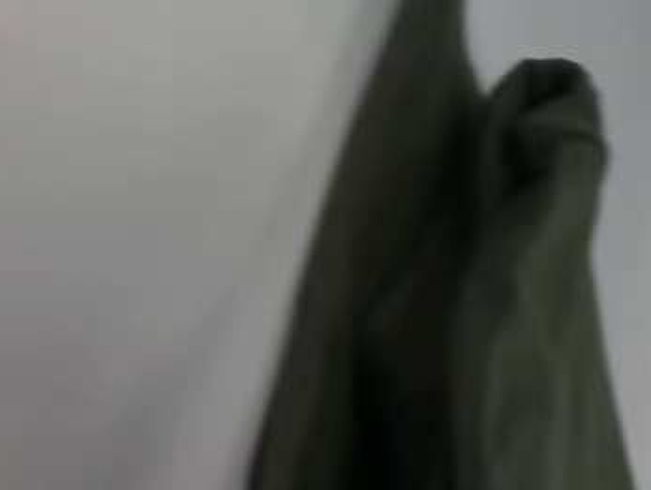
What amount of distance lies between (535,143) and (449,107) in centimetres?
2.2

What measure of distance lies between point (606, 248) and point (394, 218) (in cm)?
28.1

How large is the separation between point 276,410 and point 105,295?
2.10 inches

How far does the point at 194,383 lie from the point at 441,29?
12.9 cm

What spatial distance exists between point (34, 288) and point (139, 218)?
0.026 meters

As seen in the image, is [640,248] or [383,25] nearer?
[383,25]

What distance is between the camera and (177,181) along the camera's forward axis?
6.69 inches

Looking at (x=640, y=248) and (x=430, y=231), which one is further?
(x=640, y=248)

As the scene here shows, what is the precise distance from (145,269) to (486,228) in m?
0.101

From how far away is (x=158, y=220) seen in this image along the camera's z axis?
0.539ft

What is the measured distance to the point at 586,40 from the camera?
0.487 metres

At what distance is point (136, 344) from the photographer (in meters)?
0.158

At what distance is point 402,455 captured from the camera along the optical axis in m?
0.211

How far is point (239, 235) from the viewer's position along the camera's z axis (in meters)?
0.188

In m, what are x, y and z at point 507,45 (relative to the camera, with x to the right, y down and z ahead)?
(0.058, -0.063, 0.361)

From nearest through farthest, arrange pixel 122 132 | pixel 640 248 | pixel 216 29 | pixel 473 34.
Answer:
pixel 122 132
pixel 216 29
pixel 473 34
pixel 640 248

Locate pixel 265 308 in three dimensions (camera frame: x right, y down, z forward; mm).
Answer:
(-10, 11, 195)

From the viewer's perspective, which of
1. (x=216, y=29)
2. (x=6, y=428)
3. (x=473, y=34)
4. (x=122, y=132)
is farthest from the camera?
(x=473, y=34)

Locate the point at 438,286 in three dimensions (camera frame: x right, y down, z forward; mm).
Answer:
(23, 8, 232)

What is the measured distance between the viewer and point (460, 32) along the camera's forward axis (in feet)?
0.941

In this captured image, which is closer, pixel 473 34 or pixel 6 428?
pixel 6 428

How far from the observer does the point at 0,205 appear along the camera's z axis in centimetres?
13.2

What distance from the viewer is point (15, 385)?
5.27 inches
